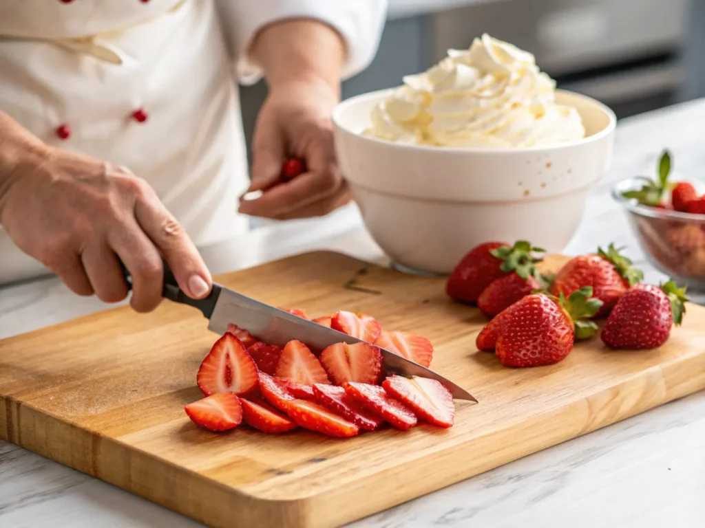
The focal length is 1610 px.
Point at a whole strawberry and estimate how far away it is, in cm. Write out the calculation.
Position in the image: (541, 328)
Endpoints: (483, 348), (600, 304)
Size in the image = sqrt((600 - 483)^2 + (348 - 304)^2) = 125 px
Real size: about 6.6 cm
Depth = focal length * real size / size in the image = 1610 * 6.6 / 125 = 85.0 cm
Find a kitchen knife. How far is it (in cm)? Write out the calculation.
Position in the image: (283, 327)
Endpoints: (122, 268), (475, 401)
Size in the image = sqrt((475 - 122)^2 + (401 - 268)^2) = 377 px
Real size: about 19.9 cm
Depth = focal length * real size / size in the image = 1610 * 19.9 / 377 = 85.0 cm
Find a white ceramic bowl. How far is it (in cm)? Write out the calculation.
Position in the image: (468, 187)
Endpoints: (352, 192), (599, 179)
Size in the image = sqrt((599 - 352)^2 + (192 - 179)^2) = 247 px
Real size: about 15.1 cm
Depth = focal length * real size / size in the image = 1610 * 15.1 / 247 = 98.4 cm
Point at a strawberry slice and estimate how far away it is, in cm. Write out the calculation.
Position in the image: (320, 419)
Endpoints: (289, 407), (356, 433)
Size in the image = sqrt((356 - 289)^2 + (433 - 407)^2) = 72 px
Real size: about 3.4 cm
Depth = focal length * real size / size in the image = 1610 * 3.4 / 72 = 76.0 cm
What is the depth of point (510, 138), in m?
0.961
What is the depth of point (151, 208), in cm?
85.8
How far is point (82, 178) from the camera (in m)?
0.873
